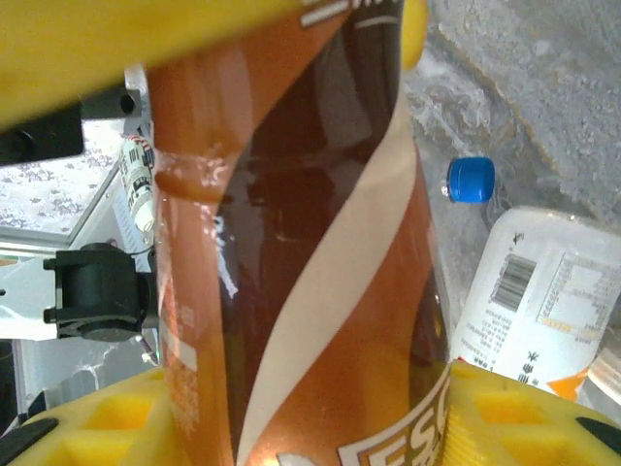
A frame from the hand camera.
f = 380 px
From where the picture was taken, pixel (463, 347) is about 20.9 centimeters away.
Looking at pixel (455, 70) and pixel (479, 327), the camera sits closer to pixel (479, 327).
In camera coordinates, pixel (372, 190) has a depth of 5.2 centimeters.
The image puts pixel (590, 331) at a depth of 18.1 centimeters.
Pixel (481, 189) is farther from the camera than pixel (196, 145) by 18.9 centimeters.
